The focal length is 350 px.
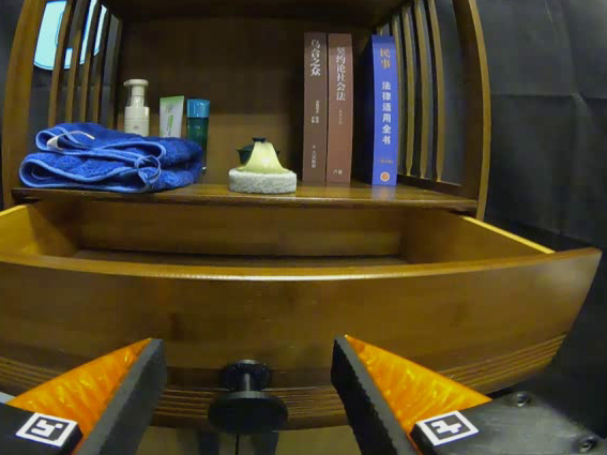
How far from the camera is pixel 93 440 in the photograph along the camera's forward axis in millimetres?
61

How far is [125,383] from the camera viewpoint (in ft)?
0.32

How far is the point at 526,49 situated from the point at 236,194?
94.4 centimetres

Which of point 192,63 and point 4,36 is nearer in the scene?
point 192,63

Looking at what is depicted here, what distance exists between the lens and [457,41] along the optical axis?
90.0cm

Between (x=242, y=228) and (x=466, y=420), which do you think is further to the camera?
(x=242, y=228)

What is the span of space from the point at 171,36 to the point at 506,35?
910 mm

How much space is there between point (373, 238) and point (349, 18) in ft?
1.66

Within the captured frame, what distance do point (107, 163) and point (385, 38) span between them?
460 mm

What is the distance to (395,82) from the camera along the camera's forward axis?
486 millimetres

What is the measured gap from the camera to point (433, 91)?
449 millimetres

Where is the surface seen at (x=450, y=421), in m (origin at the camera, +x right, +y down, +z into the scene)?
(0.041, 0.059, 0.074)

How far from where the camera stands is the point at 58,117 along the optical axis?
14.46 inches

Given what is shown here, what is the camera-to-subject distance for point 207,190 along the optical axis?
1.211 ft

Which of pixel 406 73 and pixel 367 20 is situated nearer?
pixel 406 73

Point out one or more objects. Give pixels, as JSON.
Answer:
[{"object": "wooden drawer", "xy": [244, 305]}]

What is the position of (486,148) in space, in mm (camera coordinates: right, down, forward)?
(214, -99, 355)

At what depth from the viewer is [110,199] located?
30.6 cm
